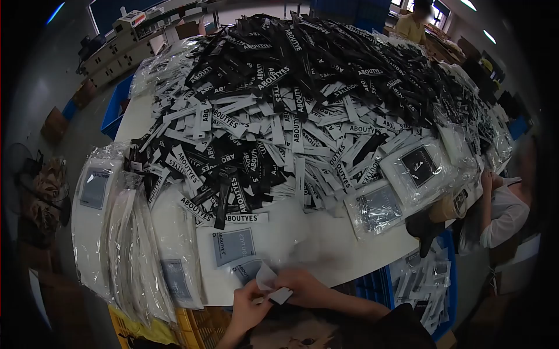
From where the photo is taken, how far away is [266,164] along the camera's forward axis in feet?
1.384

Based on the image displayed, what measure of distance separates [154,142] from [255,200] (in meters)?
0.370

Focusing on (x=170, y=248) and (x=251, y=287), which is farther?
(x=170, y=248)

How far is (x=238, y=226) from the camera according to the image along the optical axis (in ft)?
1.271

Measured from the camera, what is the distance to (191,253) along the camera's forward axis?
0.340 metres

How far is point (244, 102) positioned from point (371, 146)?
323 mm

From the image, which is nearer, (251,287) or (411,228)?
(251,287)

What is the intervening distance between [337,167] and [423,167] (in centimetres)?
22.5

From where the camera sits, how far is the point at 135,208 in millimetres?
318

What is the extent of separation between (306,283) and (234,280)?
171 millimetres

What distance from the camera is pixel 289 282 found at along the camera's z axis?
0.260 metres

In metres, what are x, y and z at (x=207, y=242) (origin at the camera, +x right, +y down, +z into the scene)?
(-0.161, 0.162, 0.375)

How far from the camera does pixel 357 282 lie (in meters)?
0.647

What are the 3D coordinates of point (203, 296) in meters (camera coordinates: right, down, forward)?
(-0.172, 0.289, 0.323)

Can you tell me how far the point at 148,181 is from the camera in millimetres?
399

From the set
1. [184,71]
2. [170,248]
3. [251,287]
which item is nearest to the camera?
[251,287]

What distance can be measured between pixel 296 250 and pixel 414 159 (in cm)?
34.8

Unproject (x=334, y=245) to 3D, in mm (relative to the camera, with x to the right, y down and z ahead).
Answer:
(127, 157, 356)

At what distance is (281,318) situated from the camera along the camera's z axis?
0.282 metres

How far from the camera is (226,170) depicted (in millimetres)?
413

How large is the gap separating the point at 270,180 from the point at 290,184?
2.16 inches

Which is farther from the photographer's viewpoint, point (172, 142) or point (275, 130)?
point (172, 142)

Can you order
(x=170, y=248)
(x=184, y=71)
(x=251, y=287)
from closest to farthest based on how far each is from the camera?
(x=251, y=287) → (x=170, y=248) → (x=184, y=71)
